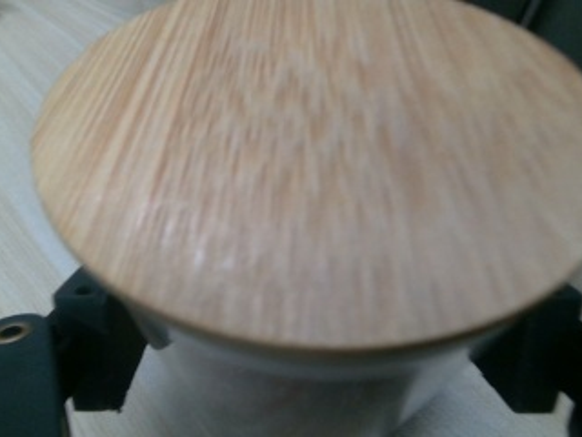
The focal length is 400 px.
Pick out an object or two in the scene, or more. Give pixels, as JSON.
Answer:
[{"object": "lid", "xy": [330, 172]}]

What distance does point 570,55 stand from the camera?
0.11 metres

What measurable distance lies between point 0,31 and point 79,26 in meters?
0.05

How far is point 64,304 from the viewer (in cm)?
6.4

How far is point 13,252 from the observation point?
12.8cm

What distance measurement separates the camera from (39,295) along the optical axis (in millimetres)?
118

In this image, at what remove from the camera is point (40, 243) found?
13.1 cm

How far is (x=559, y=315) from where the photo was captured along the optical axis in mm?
66

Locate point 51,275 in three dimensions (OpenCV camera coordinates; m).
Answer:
(-0.078, 0.019, 0.123)

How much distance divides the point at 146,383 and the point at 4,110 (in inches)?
6.22

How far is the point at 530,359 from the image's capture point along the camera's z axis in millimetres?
68

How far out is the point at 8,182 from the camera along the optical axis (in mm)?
148

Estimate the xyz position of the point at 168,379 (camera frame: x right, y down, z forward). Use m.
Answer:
(-0.033, 0.044, 0.105)

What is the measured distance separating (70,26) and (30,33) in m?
0.02

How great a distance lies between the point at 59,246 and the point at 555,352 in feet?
0.46
